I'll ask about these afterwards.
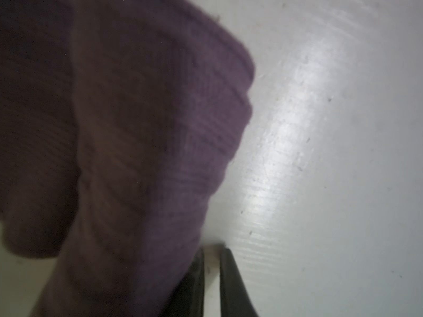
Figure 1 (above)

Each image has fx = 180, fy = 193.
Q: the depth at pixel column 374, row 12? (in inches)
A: about 2.8 inches
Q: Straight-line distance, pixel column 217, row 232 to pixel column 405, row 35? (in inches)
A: about 4.7 inches
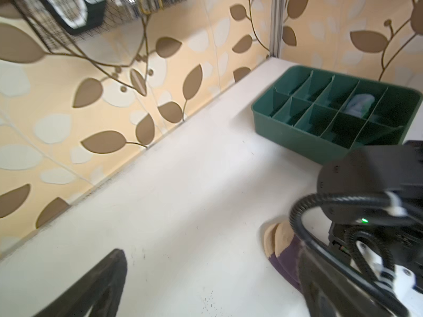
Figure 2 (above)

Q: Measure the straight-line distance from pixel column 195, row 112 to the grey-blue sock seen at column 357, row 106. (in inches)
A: about 19.1 inches
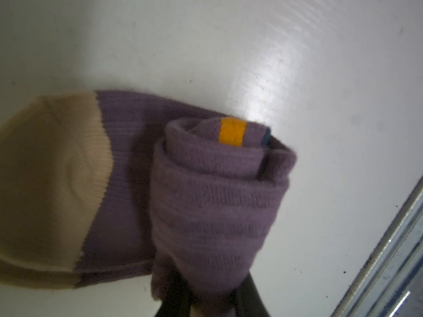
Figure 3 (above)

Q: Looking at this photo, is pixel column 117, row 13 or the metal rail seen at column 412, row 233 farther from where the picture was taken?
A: the metal rail seen at column 412, row 233
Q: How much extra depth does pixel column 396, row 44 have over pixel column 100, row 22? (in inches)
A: about 1.2 inches
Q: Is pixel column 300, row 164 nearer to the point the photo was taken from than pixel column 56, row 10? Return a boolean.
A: false
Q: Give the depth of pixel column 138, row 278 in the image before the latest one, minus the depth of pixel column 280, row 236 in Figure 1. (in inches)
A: 10.5 inches
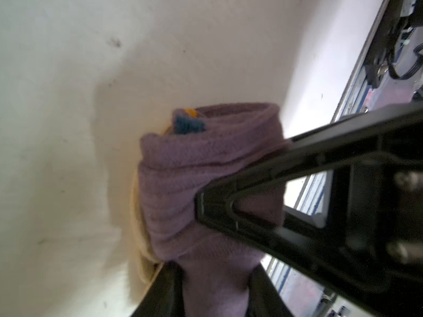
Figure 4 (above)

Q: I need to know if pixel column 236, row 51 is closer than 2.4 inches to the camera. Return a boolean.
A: false
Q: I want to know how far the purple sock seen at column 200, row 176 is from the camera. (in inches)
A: about 2.8 inches
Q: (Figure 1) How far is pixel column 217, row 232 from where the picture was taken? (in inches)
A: about 3.7 inches
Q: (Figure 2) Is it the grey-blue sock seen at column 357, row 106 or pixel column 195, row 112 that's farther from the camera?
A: pixel column 195, row 112
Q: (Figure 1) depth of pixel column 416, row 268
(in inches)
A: about 4.3 inches
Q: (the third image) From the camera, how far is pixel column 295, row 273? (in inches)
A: about 5.7 inches
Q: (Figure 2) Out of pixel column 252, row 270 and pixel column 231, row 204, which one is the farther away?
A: pixel column 231, row 204
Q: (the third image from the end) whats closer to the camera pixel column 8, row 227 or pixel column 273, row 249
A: pixel column 273, row 249
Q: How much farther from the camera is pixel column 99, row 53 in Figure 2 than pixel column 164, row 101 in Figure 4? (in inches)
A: 13.2 inches
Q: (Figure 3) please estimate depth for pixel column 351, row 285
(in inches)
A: about 6.7 inches
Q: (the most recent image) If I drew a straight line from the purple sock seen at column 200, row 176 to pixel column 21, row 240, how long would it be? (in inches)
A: about 2.6 inches
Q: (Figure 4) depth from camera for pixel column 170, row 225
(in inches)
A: about 2.9 inches
